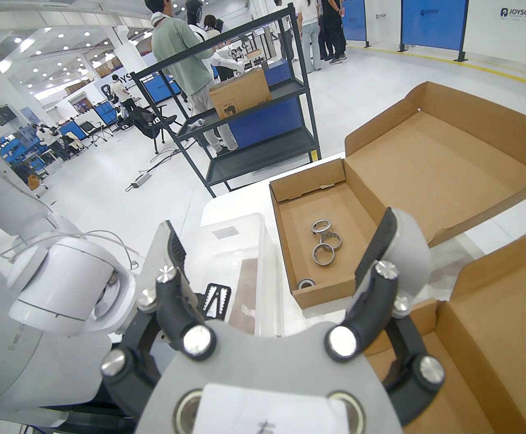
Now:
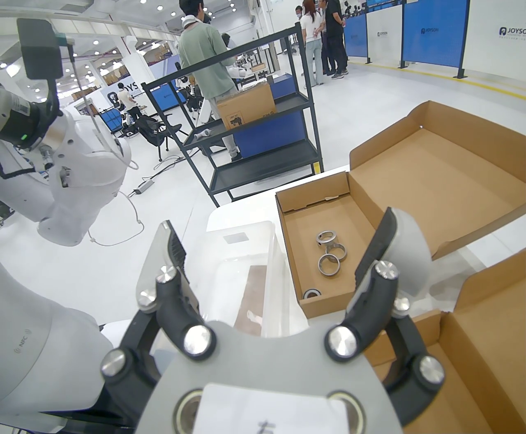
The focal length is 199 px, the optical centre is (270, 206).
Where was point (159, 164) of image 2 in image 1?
[155, 156]
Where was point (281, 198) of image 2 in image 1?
[275, 188]
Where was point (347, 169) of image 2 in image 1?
[343, 156]
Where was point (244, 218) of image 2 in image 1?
[239, 209]
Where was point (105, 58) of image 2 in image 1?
[97, 50]
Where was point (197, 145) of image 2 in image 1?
[191, 135]
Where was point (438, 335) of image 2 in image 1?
[434, 324]
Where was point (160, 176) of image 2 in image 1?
[157, 169]
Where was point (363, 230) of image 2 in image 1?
[359, 218]
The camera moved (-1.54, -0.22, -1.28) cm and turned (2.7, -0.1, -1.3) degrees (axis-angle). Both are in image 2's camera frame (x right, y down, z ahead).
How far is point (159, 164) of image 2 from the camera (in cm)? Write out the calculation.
Same point in image 1: (155, 156)
Lens distortion: too large to triangulate
Estimated depth: about 351.3 cm
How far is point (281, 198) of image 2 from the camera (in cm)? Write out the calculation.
Same point in image 1: (275, 188)
Lens distortion: small
Without the rotation = (275, 188) rotated by (-2.7, 0.1, 1.3) degrees = (276, 198)
Shift in x = 276 - 281 = -5 px, too small to triangulate
Estimated depth: about 57.0 cm
